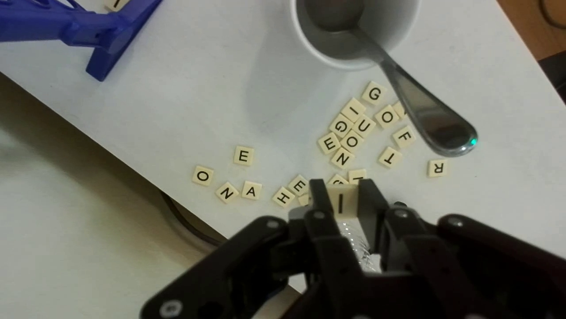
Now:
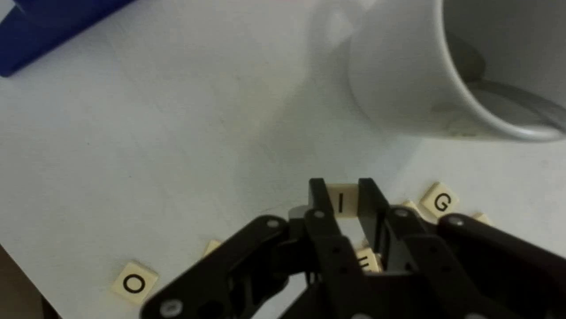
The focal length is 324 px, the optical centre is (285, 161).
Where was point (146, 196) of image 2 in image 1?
[194, 128]
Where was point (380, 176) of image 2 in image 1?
[330, 85]
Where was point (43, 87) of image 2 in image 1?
[121, 80]
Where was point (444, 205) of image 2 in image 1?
[376, 95]
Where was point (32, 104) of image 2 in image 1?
[119, 91]
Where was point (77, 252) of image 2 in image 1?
[169, 164]
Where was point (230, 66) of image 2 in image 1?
[218, 39]
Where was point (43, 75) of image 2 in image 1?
[119, 73]
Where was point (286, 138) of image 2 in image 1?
[264, 76]
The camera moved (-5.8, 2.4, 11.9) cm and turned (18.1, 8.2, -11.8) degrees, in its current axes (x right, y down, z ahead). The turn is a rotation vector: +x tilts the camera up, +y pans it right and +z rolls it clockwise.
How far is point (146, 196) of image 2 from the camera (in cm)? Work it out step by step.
Same point in image 1: (194, 128)
Lens distortion: small
With the camera's turn undone = (194, 128) rotated by (-18.1, -8.2, 11.8) degrees = (139, 208)
Parallax in y = 208 - 196 = 12 px
Pixels from centre = 208 - 161 = 47 px
Depth = (focal length × move down - pixels from centre × move ahead) / parallax = (324 × 2.4 - 47 × 11.9) / 12 = (777.6 - 559.3) / 12 = 218.3 / 12 = 18.2 cm
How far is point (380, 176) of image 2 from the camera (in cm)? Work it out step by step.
Same point in image 1: (330, 85)
Lens distortion: small
With the camera's turn undone = (330, 85) rotated by (-18.1, -8.2, 11.8) degrees = (287, 194)
Parallax in x = 287 - 380 = -93 px
Pixels from centre = 287 - 285 = 2 px
Depth = (focal length × move right - pixels from centre × move ahead) / parallax = (324 × (-5.8) - 2 × 11.9) / (-93) = (-1879.2 - 23.8) / (-93) = -1903 / (-93) = 20.5 cm
